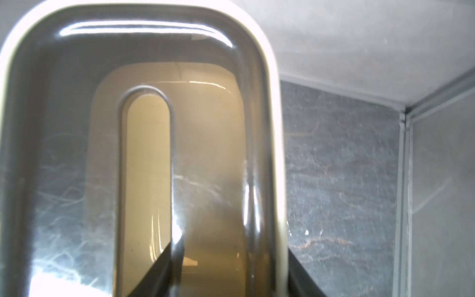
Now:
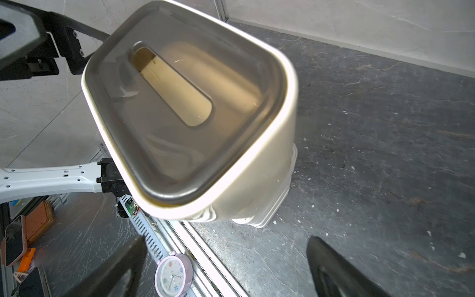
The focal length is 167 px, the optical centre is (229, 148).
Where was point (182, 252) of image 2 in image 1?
out of view
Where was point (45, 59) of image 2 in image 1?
moved
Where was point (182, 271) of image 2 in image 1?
out of view
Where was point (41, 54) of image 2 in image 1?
moved
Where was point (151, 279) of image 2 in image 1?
out of view
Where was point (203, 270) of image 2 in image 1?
out of view
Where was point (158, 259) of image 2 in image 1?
out of view
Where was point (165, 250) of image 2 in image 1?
out of view
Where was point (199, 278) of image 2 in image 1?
out of view
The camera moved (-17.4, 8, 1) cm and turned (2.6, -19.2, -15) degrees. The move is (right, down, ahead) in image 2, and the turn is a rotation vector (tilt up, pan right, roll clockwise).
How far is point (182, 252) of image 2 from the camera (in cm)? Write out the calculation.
In image 1: out of view, so can't triangulate
Depth ~ 44.4 cm
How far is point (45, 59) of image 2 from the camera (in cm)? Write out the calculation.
In image 1: it moved, so can't triangulate
Depth ~ 20.9 cm
